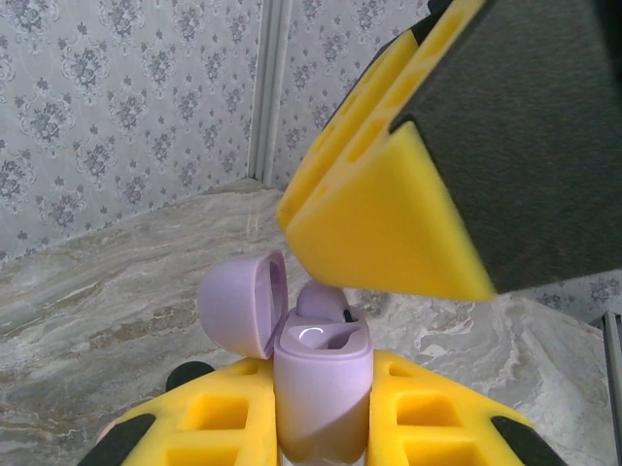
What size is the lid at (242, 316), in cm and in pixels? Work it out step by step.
Actual span: about 2.0 cm
Opposite edges: (242, 256), (242, 354)
Apparent span = 354 - 256 = 98 px
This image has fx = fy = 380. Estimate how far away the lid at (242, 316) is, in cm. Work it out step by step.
Distance = focal length * actual span / apparent span = 380 * 2.0 / 98 = 7.8 cm
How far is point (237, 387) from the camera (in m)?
0.071
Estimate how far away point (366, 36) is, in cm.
67.9
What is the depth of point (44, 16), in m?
0.442
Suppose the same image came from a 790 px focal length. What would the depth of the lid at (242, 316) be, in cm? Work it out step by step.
Distance = focal length * actual span / apparent span = 790 * 2.0 / 98 = 16.1 cm
